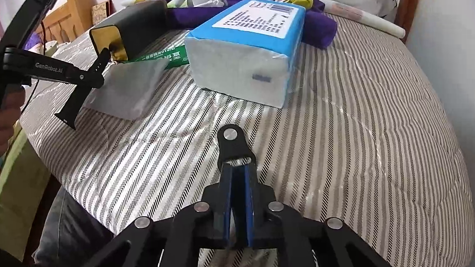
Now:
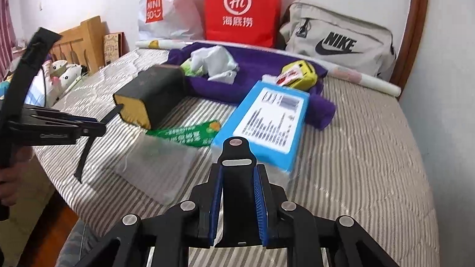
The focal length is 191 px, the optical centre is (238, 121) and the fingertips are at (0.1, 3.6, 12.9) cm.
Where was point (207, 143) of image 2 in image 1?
[187, 60]
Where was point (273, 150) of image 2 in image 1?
[263, 35]
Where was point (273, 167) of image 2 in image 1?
[264, 50]
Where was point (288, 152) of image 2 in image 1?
[283, 38]
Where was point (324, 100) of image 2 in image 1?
[324, 16]
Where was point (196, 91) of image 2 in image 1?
[179, 21]
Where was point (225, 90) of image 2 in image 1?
[211, 13]
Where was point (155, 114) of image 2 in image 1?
[132, 43]
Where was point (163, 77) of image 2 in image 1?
[143, 8]
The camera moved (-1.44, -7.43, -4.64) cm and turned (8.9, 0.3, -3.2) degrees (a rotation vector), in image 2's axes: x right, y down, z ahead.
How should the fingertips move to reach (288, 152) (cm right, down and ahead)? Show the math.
Same point in image 1: (283, 38)
Lens distortion: too large to triangulate
Estimated depth ≈ 19.3 cm
Right of the camera ≈ 5.3 cm
Down from the camera ≈ 3.3 cm
From the fingertips = (right, down, depth) - fingertips = (5.3, 3.3, 19.3) - (0.1, 3.6, 12.9) = (5.2, -0.3, 6.4) cm
Between the fingers? no
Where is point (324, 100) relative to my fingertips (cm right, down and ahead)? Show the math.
Same point in image 1: (324, 16)
Lens distortion: too large to triangulate
Estimated depth ≈ 29.4 cm
Right of the camera ≈ 14.4 cm
Down from the camera ≈ -3.5 cm
From the fingertips = (right, down, depth) - fingertips = (14.4, -3.5, 29.4) - (0.1, 3.6, 12.9) = (14.3, -7.1, 16.5) cm
Between the fingers? no
